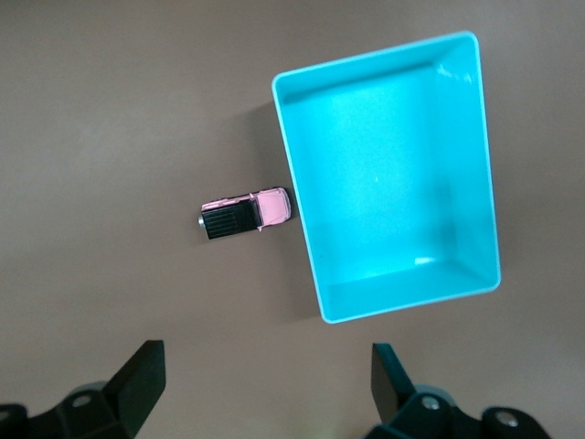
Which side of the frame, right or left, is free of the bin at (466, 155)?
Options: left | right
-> left
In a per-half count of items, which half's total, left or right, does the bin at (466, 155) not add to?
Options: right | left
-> left
